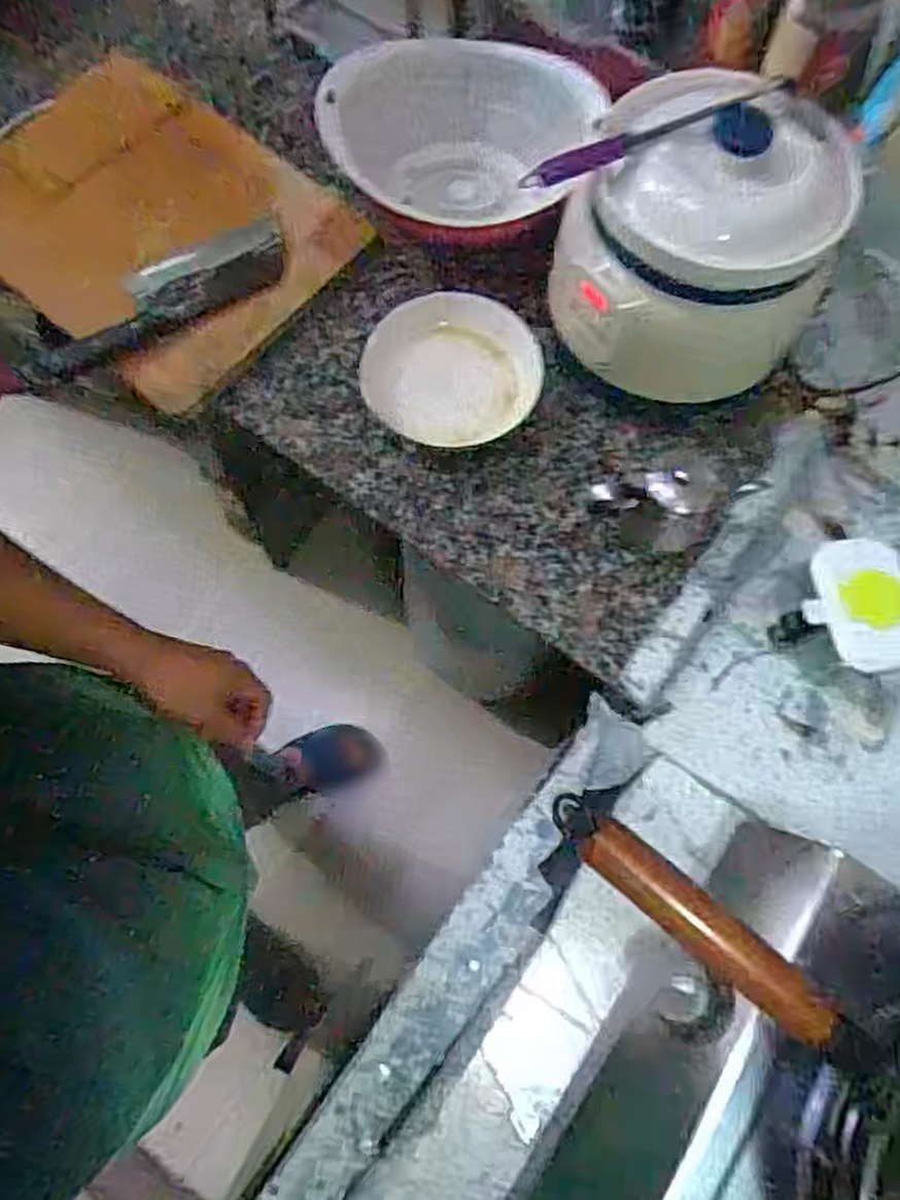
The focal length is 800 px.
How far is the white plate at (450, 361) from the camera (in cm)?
80.0
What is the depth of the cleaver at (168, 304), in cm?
82.1
